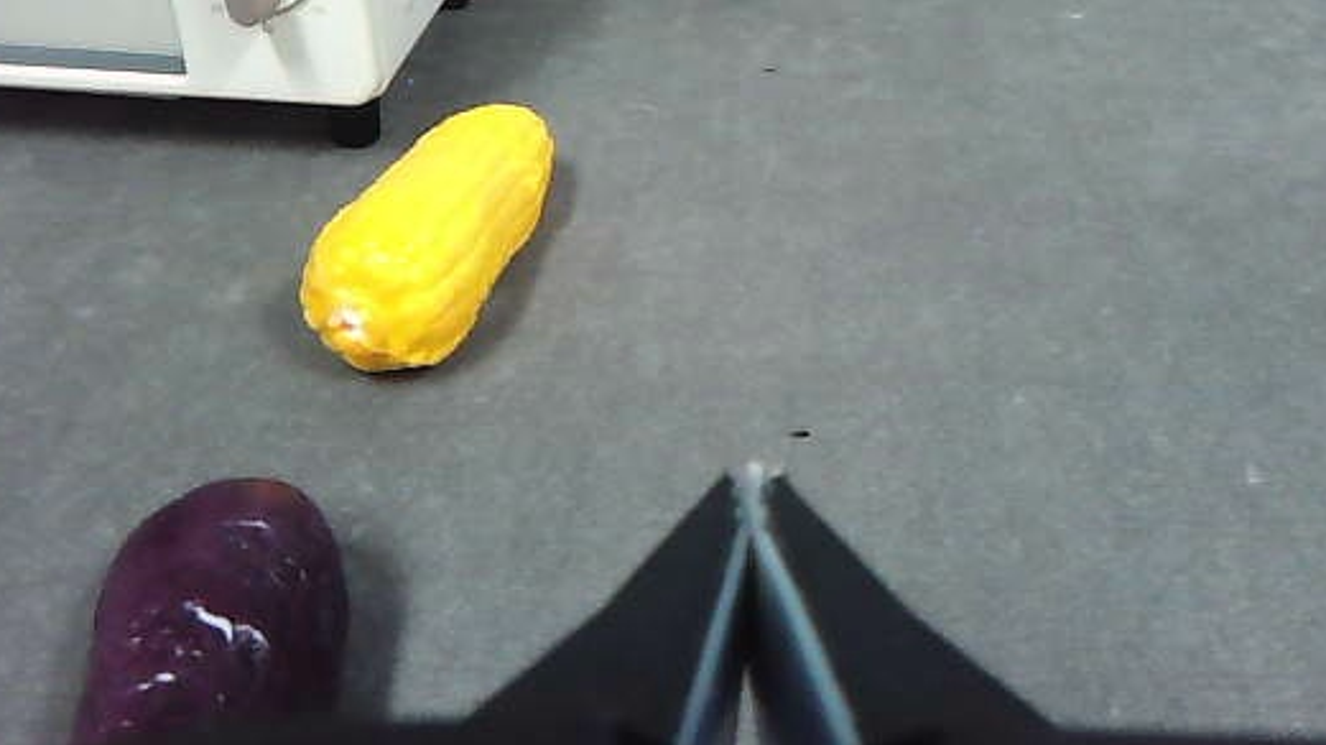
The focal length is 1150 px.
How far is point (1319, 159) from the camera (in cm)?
48.0
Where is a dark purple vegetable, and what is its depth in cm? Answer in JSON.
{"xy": [220, 616], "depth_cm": 20.1}
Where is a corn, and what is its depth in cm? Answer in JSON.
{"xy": [401, 269], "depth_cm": 30.3}
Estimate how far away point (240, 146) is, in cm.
42.5
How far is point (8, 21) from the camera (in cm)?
38.6
